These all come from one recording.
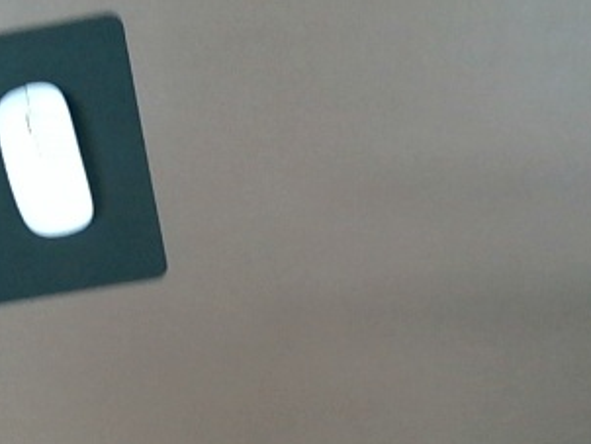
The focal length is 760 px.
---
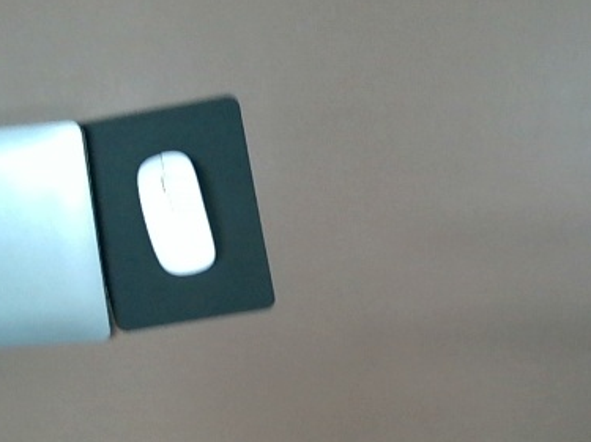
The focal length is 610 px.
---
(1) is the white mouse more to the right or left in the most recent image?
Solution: left
